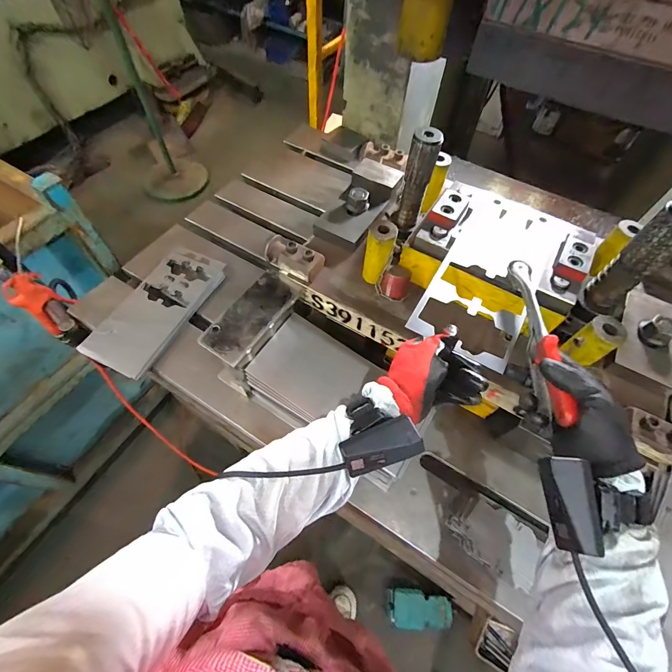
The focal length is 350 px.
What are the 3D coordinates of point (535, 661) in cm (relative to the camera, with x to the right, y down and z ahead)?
(15.9, 25.9, 27.7)

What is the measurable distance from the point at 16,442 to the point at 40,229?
2.071ft

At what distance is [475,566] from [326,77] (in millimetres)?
1292

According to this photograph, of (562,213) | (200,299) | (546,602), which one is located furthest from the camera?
(562,213)

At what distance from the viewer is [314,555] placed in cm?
129.4

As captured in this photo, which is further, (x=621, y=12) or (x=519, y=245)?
(x=519, y=245)

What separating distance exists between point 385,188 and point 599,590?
605 mm

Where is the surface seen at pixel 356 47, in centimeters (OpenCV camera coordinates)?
(4.7, -66.3, 80.1)

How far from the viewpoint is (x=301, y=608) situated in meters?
0.474

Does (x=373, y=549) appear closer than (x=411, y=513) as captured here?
No

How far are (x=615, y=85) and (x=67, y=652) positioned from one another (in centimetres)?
53.0

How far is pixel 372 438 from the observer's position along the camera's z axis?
0.996 ft

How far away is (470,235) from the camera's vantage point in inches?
19.59

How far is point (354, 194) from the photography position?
591 mm

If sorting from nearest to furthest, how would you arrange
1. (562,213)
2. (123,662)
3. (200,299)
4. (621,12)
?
(123,662)
(621,12)
(200,299)
(562,213)

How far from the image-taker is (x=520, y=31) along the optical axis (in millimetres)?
280

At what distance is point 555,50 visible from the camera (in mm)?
279

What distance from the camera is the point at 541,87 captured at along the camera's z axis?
0.987 feet

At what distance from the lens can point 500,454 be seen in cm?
54.2

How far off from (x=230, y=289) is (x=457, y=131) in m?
1.729

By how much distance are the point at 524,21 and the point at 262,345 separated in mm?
441

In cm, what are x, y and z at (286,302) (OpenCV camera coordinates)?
(-7.6, -5.1, 53.5)

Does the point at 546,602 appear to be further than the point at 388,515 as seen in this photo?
No
